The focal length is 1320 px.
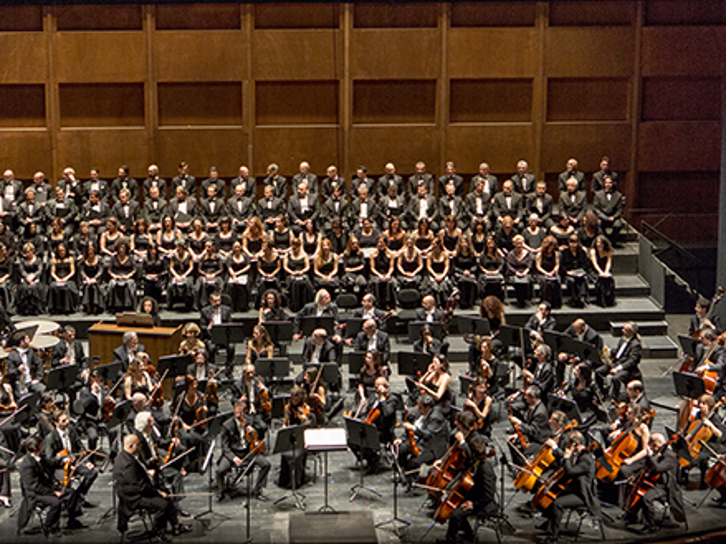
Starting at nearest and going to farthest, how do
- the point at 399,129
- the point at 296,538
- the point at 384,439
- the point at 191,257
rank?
the point at 296,538, the point at 384,439, the point at 191,257, the point at 399,129

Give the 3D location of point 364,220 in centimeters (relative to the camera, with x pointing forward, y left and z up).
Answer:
(1848, -2, 72)

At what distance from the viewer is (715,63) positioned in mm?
21654

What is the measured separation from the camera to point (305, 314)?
659 inches

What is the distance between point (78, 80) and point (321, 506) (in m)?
10.4

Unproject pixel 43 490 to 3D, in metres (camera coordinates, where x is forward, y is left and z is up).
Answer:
(12.21, 2.97, -2.04)

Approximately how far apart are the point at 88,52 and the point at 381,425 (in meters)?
9.87

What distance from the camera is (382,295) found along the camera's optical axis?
59.5ft

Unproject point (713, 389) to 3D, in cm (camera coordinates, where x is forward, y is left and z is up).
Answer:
(1475, -382, -128)

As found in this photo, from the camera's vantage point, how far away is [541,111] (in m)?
21.6

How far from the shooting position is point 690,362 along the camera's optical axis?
15332mm

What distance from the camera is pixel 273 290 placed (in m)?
17.6

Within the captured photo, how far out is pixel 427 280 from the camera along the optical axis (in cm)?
1816

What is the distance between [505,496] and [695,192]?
34.0 ft

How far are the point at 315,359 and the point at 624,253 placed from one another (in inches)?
245

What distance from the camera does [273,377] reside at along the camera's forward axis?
1474 centimetres

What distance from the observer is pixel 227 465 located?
1308 cm

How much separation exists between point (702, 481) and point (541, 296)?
17.4 feet

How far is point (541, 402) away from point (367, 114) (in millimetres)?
9155

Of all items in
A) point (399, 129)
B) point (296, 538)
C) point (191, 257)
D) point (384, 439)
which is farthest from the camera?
point (399, 129)

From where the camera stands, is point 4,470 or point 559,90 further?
point 559,90

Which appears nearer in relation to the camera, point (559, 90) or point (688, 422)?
point (688, 422)
